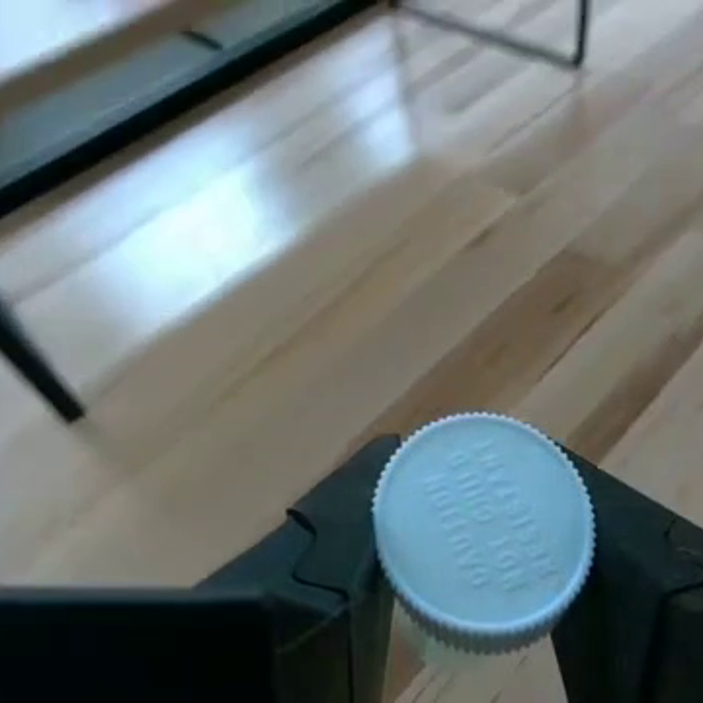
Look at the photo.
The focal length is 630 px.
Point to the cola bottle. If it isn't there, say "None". None
